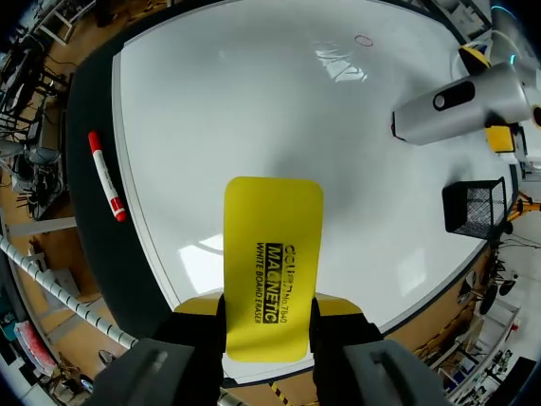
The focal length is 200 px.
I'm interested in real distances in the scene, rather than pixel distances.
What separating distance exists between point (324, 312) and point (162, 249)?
190 millimetres

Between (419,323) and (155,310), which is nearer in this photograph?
(155,310)

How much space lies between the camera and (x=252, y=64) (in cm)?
20.4

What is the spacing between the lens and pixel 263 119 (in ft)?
0.676

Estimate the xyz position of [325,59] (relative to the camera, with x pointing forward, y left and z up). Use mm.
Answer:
(209, -74, 192)

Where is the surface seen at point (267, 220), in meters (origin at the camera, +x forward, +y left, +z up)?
(0.095, 0.001, -0.008)

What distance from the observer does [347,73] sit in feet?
0.691

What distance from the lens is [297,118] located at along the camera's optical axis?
208mm

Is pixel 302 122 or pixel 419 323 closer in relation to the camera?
pixel 302 122

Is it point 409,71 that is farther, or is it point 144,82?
point 409,71

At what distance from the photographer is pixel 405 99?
0.708ft

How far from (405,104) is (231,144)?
25.0 centimetres

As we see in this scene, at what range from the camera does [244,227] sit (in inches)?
3.71

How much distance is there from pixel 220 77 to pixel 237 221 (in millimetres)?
199

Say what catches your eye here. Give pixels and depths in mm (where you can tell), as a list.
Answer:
- eraser (273, 272): 94 mm
- probe (462, 105)
- marker (107, 176): 193 mm

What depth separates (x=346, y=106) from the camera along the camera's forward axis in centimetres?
21.1

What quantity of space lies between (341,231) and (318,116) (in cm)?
13.4

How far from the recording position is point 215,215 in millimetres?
205
